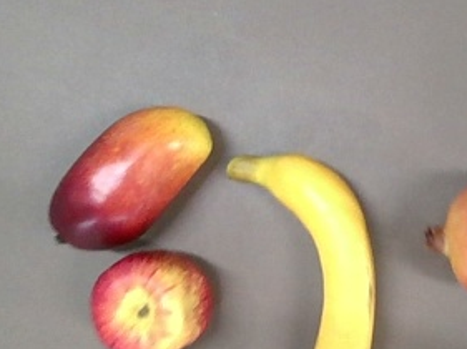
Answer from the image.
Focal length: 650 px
If x increases rightward in the image, is the image x of the yellow banana minus the image x of the red-yellow mango negative or positive?
Answer: positive
If the image were wrongly displayed as its mirror image, which way would one look from the yellow banana to find the red-yellow apple, right or left?
Answer: right
Which half of the photo should I crop off to remove the red-yellow mango, left or right?
Answer: left
